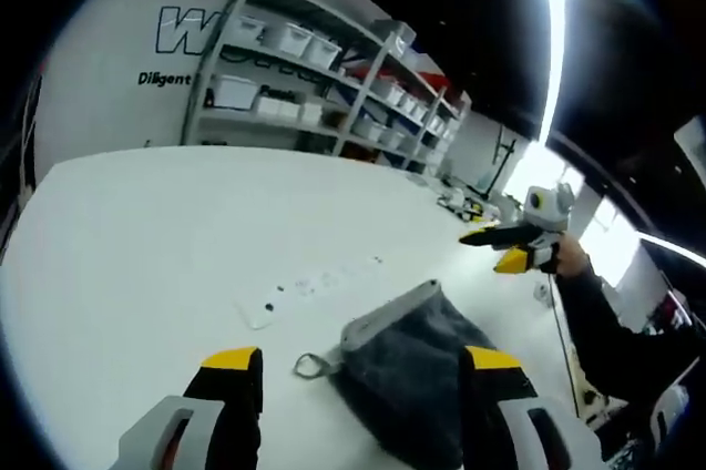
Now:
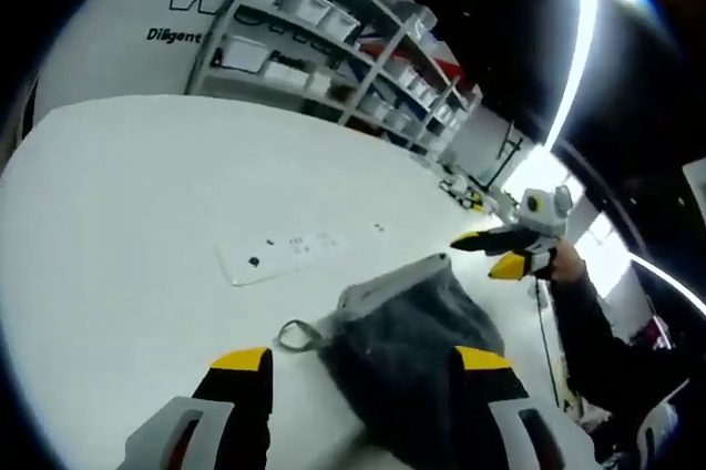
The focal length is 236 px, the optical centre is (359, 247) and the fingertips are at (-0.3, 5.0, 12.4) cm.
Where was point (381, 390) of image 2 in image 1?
[379, 406]
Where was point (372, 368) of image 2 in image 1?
[370, 390]
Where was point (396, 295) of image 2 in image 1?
[389, 325]
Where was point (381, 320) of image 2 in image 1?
[374, 350]
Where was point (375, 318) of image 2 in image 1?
[369, 348]
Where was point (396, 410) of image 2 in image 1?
[394, 422]
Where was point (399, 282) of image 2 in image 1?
[392, 313]
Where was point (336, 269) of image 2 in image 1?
[338, 307]
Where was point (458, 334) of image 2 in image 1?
[448, 352]
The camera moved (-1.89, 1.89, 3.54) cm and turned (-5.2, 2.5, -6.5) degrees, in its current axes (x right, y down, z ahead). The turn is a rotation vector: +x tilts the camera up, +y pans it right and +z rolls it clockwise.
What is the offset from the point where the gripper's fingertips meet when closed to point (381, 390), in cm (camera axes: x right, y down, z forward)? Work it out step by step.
Same point in image 1: (379, 406)
Lens distortion: too large to triangulate
Depth by eye: about 13.0 cm
Right of the camera: about 1.4 cm
Down from the camera: about 9.2 cm
Offset = (right, down, depth) - fingertips = (1.4, 9.2, 13.0) - (-0.3, 5.0, 12.4) = (1.7, 4.2, 0.6) cm
Between the fingers? no
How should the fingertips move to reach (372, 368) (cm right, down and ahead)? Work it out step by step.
Same point in image 1: (370, 390)
Lens distortion: too large to triangulate
Depth by eye: about 13.5 cm
Right of the camera: about 0.9 cm
Down from the camera: about 7.7 cm
Offset = (right, down, depth) - fingertips = (0.9, 7.7, 13.5) - (-0.3, 5.0, 12.4) = (1.2, 2.7, 1.1) cm
Between the fingers? no
